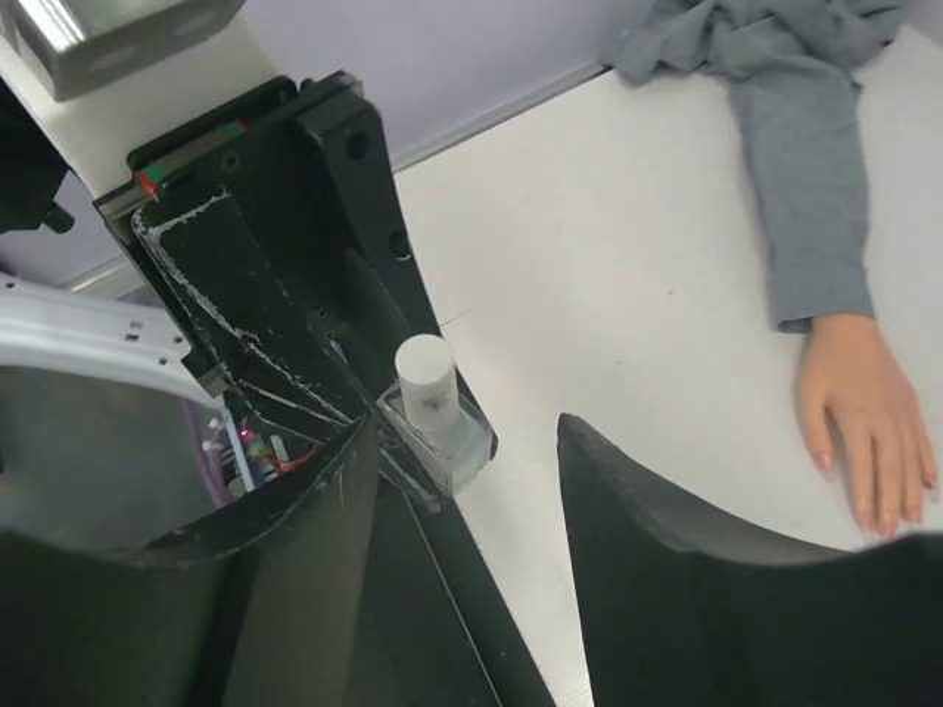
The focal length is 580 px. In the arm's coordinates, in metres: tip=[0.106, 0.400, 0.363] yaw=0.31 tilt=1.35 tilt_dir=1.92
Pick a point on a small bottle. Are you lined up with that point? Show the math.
Small bottle: pixel (439, 423)
Where the gripper would land if lowered vertically: (484, 464)
Offset right in the image ≈ -0.010 m
Offset up in the image ≈ 0.006 m
Image right, in the arm's axes = (cos(yaw), sin(yaw)) = (cos(0.31), sin(0.31)) = (0.952, 0.305)
Image up, in the arm's axes = (-sin(yaw), cos(yaw)) = (-0.305, 0.952)
Move = offset right × image right + offset up × image up = -0.010 × (0.952, 0.305) + 0.006 × (-0.305, 0.952) = (-0.011, 0.003) m
Target = tip + move = (0.106, 0.400) + (-0.011, 0.003) = (0.095, 0.403) m
Length of the move = √((-0.011)² + 0.003²) = 0.011 m
Lined up (within 0.02 m)? 0.011 < 0.02, so yes
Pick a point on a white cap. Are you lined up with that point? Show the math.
White cap: pixel (423, 357)
Where the gripper would land if lowered vertically: (484, 464)
Offset right in the image ≈ -0.010 m
Offset up in the image ≈ 0.017 m
Image right, in the arm's axes = (cos(yaw), sin(yaw)) = (cos(0.31), sin(0.31)) = (0.952, 0.305)
Image up, in the arm's axes = (-sin(yaw), cos(yaw)) = (-0.305, 0.952)
Move = offset right × image right + offset up × image up = -0.010 × (0.952, 0.305) + 0.017 × (-0.305, 0.952) = (-0.015, 0.013) m
Target = tip + move = (0.106, 0.400) + (-0.015, 0.013) = (0.091, 0.413) m
Length of the move = √((-0.015)² + 0.013²) = 0.01985 m
Lined up (within 0.02 m)? 0.01985 < 0.02, so yes
